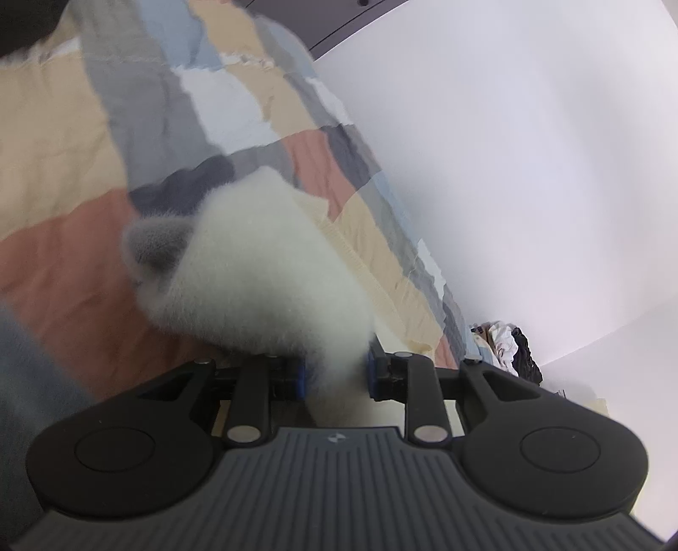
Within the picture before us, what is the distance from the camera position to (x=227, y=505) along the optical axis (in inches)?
1.59

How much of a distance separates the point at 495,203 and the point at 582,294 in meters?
0.740

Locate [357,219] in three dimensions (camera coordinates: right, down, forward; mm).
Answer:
(43, -105, 668)

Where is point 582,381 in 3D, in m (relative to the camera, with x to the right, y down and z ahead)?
(1.347, 0.612, 1.281)

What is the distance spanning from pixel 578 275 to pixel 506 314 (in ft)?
1.531

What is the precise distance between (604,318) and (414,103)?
1.573 meters

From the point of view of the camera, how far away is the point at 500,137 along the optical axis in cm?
118.2

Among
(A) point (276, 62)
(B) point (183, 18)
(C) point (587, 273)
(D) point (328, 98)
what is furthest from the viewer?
(C) point (587, 273)

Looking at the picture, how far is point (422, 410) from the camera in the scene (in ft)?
0.231

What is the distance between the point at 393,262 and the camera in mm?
739

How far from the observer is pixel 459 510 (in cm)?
3.9

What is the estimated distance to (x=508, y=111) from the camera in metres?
1.117

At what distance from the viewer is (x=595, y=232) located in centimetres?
118.9

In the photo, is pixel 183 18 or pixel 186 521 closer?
pixel 186 521

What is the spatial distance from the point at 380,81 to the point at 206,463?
1.473m

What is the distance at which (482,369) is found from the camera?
9.0 cm

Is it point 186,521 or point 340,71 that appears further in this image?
point 340,71

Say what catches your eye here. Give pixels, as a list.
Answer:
- white fleece garment (254, 271)
